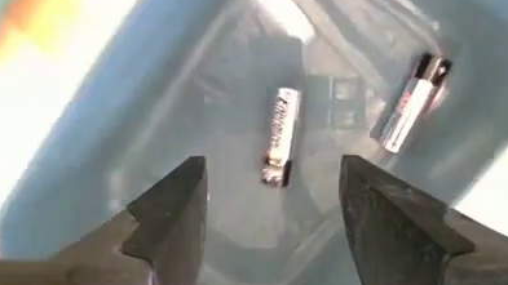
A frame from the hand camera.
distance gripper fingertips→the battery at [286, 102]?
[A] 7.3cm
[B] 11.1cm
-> [B] 11.1cm
